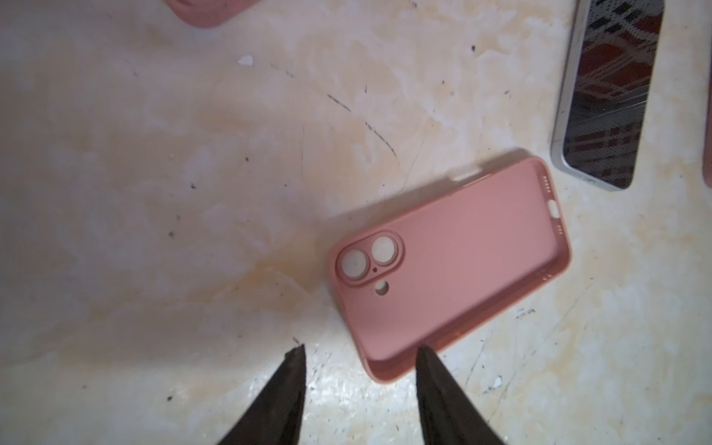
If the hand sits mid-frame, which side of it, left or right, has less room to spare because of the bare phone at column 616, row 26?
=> right
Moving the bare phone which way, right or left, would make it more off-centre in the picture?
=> right
